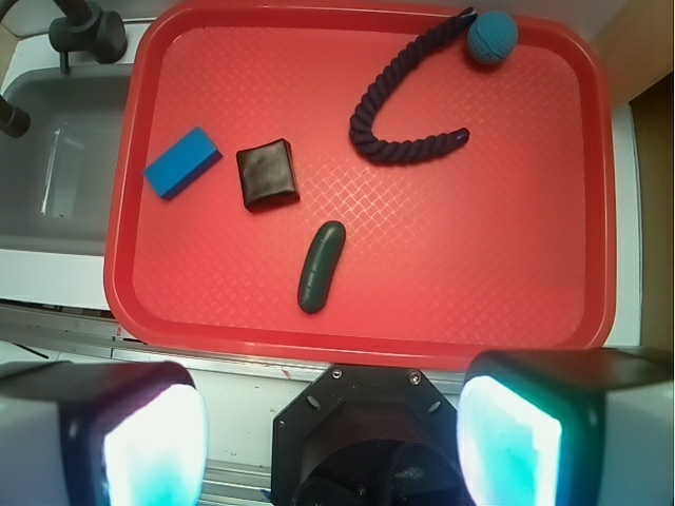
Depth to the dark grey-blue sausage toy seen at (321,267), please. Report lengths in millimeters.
268 millimeters from the camera.

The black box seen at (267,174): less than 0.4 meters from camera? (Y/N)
Y

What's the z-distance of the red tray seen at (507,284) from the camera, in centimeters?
Approximately 28.2 centimeters.

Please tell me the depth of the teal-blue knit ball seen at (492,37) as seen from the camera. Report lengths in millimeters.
Around 271 millimeters.

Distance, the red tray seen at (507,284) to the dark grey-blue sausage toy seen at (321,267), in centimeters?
That's roughly 15.5 centimeters.

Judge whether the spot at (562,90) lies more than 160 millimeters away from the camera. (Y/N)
Y

